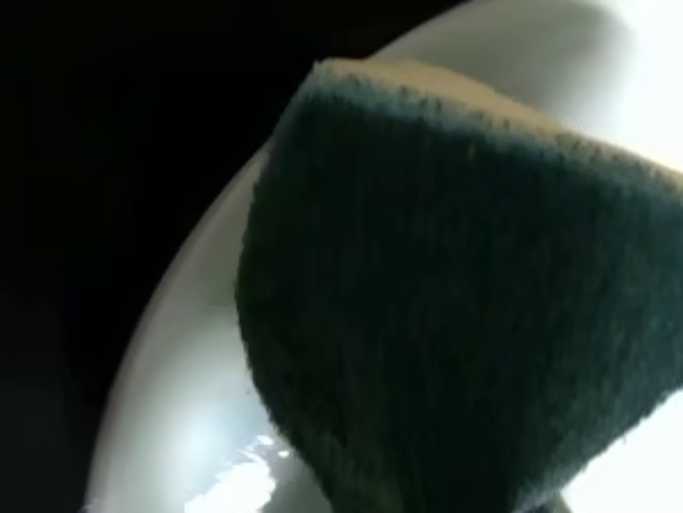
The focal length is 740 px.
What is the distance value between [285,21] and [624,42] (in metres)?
0.058

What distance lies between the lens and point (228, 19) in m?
0.119

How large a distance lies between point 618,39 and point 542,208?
0.057 meters

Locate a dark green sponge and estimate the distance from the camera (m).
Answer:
(483, 318), 0.086 m

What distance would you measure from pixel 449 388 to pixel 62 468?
7.3 cm

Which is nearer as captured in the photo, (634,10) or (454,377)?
(454,377)

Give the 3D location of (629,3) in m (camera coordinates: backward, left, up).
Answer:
(-0.123, -0.049, 0.043)

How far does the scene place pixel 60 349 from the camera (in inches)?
4.86

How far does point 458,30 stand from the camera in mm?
122

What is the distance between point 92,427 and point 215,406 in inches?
0.77

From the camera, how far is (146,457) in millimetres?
129

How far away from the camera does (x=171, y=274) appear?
0.124 meters

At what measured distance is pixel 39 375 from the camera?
12.3cm

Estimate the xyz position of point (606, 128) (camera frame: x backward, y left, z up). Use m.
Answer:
(-0.131, -0.049, 0.023)

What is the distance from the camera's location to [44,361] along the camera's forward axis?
4.85 inches

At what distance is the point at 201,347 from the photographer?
127 mm

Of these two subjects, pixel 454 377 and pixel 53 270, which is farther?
pixel 53 270
